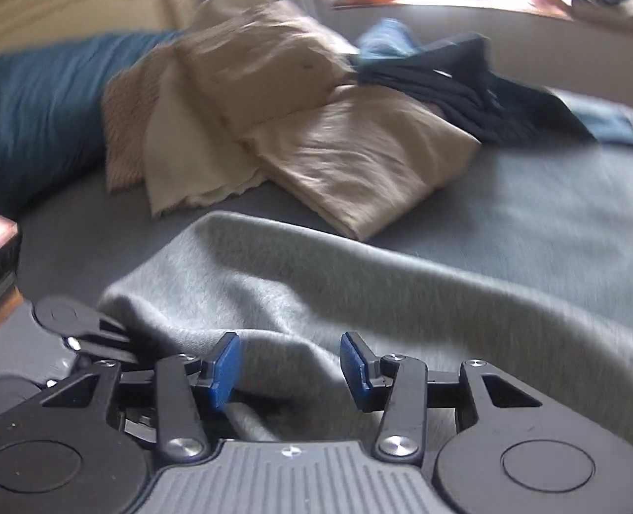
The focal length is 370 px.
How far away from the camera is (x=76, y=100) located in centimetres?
58.9

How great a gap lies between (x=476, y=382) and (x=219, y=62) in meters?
0.515

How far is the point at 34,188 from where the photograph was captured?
57.1 cm

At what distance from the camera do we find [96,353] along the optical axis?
0.615 feet

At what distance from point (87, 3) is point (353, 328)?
1429 millimetres

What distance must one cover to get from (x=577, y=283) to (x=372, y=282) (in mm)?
183

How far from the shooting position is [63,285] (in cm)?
37.4

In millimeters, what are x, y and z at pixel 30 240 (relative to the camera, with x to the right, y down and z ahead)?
(-482, -27, 488)

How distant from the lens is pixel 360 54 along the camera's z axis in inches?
16.88

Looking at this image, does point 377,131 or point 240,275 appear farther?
point 377,131

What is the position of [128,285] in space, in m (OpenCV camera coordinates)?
(-0.163, 0.026, 0.292)

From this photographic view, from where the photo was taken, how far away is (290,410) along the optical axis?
192mm

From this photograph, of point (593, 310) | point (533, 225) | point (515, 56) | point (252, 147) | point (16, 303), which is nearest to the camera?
point (16, 303)

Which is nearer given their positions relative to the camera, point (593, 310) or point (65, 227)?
point (593, 310)

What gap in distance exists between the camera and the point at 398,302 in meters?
0.232

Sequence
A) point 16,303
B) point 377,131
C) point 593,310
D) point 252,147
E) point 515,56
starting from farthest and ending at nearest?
point 515,56 > point 252,147 > point 377,131 > point 593,310 > point 16,303

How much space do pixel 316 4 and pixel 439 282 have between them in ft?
5.455

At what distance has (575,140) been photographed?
42.8 cm

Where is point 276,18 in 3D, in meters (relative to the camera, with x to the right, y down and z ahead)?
(-0.057, -0.377, 0.491)

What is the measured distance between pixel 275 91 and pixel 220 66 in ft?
0.299

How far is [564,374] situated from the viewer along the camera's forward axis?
0.160 m

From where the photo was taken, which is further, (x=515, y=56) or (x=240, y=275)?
(x=515, y=56)

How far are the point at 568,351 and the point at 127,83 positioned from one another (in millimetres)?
762
